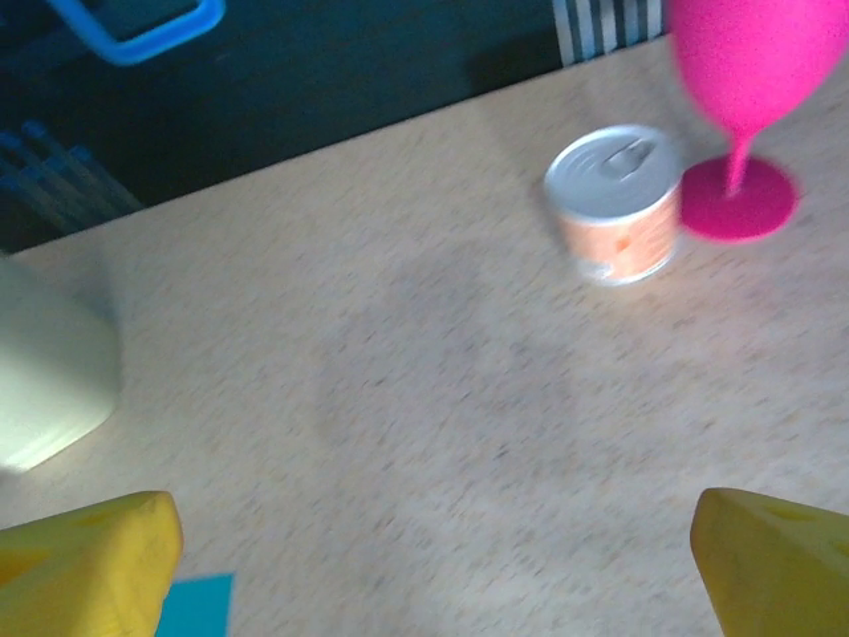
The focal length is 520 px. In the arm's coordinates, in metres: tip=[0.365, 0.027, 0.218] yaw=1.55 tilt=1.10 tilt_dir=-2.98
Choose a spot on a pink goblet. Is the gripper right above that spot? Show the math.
Pink goblet: at (752, 59)
Spot straight below the gripper: (577, 622)
Gap right in the picture ≈ 0.127 m
Gap up in the picture ≈ 0.204 m
Picture right, in the arm's axes = (cos(yaw), sin(yaw)) = (cos(1.55), sin(1.55)) = (0.021, 1.000)
Picture up, in the arm's axes = (-sin(yaw), cos(yaw)) = (-1.000, 0.021)
Move = gap right × picture right + gap up × picture up = 0.127 × (0.021, 1.000) + 0.204 × (-1.000, 0.021) = (-0.201, 0.131) m
Target = tip + move = (0.365, 0.027) + (-0.201, 0.131) = (0.164, 0.158) m
Distance to move = √((-0.201)² + 0.131²) = 0.240 m
Lined up (within 0.02 m)? 0.240 ≥ 0.02, so no
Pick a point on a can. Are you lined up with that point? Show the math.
Can: at (614, 182)
Spot straight below the gripper: (577, 622)
Gap right in the picture ≈ 0.066 m
Gap up in the picture ≈ 0.220 m
Picture right, in the arm's axes = (cos(yaw), sin(yaw)) = (cos(1.55), sin(1.55)) = (0.021, 1.000)
Picture up, in the arm's axes = (-sin(yaw), cos(yaw)) = (-1.000, 0.021)
Move = gap right × picture right + gap up × picture up = 0.066 × (0.021, 1.000) + 0.220 × (-1.000, 0.021) = (-0.219, 0.071) m
Target = tip + move = (0.365, 0.027) + (-0.219, 0.071) = (0.146, 0.098) m
Distance to move = √((-0.219)² + 0.071²) = 0.230 m
Lined up (within 0.02 m)? 0.230 ≥ 0.02, so no
